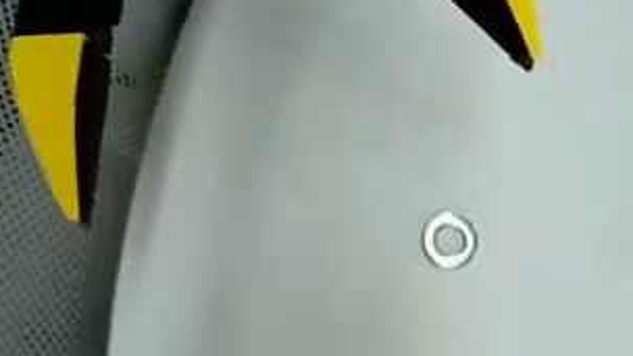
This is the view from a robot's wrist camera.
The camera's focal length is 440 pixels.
(1) The small washer at pixel x=446, y=221 width in m? Digits only.
Solution: 0.019
(2) Checking: how far is the small washer at pixel x=446, y=221 from my camera right now in m? Digits only.
Solution: 0.152
